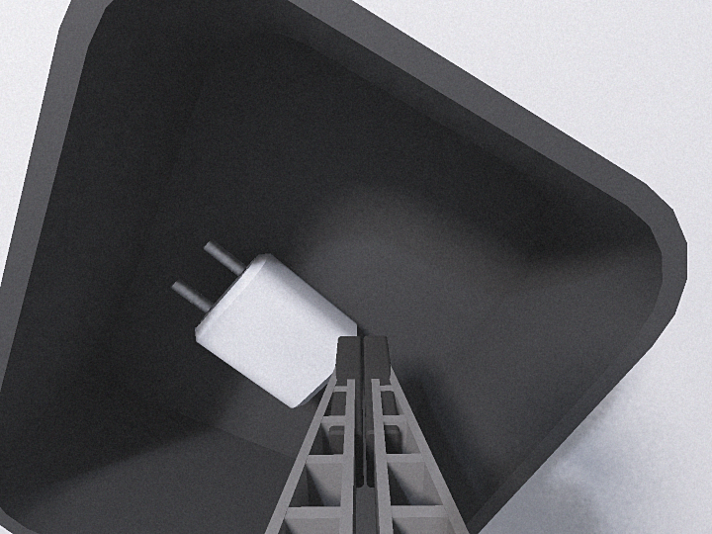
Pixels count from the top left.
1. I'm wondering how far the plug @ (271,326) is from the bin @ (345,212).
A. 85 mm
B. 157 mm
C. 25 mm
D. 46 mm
D
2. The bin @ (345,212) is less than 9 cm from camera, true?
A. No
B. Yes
A
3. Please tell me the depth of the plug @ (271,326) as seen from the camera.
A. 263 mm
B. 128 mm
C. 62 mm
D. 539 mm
B
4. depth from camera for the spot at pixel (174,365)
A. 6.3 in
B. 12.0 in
A
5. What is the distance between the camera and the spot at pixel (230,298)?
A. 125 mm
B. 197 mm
A
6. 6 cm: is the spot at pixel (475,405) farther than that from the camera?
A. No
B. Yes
B
